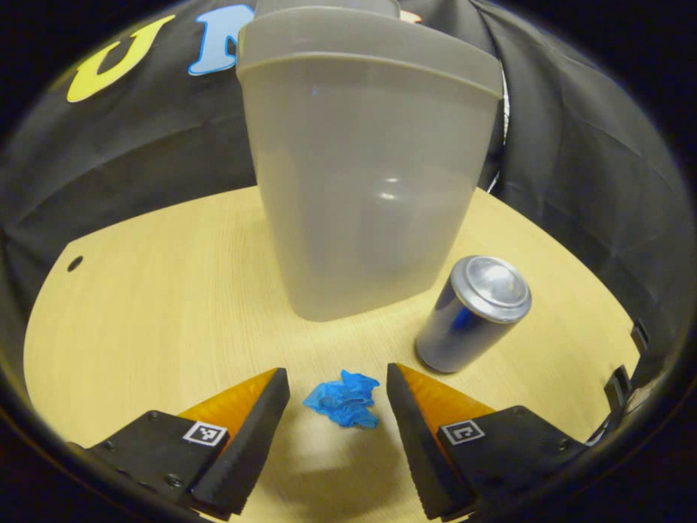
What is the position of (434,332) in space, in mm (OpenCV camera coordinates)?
(63, 58, 161)

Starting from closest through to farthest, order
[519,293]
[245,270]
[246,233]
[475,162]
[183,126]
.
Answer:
[519,293] → [475,162] → [245,270] → [246,233] → [183,126]

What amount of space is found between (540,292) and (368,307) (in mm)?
254

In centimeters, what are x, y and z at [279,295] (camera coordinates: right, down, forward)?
(-7.5, 4.2, 25.6)

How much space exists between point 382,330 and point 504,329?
0.406 ft

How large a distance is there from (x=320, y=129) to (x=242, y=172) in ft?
1.880

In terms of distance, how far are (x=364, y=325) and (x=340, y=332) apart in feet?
0.080

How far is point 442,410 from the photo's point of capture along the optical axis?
8.4 centimetres

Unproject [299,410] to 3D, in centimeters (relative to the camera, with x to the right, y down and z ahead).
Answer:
(-3.7, 13.4, 15.5)

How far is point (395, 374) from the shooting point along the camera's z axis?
0.130 metres

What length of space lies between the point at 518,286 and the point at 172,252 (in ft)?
1.432

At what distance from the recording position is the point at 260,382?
0.115m

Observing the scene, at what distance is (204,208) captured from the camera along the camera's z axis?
1.426ft

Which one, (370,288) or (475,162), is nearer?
(475,162)

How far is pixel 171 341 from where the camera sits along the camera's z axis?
192mm

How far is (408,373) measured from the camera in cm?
12.6

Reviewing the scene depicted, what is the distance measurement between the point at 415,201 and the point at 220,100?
0.599 meters

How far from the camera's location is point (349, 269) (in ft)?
0.598

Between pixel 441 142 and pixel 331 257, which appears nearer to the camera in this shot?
pixel 441 142

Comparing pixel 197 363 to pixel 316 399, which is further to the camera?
pixel 197 363

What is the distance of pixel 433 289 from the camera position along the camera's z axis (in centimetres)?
26.6

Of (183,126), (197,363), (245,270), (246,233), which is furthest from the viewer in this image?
(183,126)

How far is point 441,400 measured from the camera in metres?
0.093
